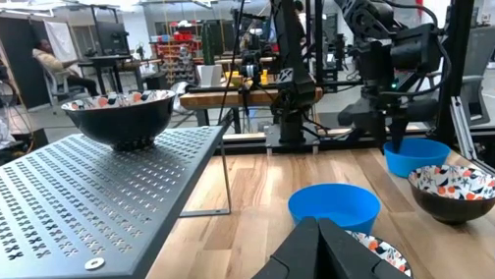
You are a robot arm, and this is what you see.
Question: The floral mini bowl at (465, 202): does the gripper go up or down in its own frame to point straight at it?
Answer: Move the gripper down.

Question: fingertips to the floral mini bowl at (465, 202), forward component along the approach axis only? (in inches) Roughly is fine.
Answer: 10 in forward.

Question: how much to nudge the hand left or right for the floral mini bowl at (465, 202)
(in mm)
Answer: It comes to 201 mm to the right.

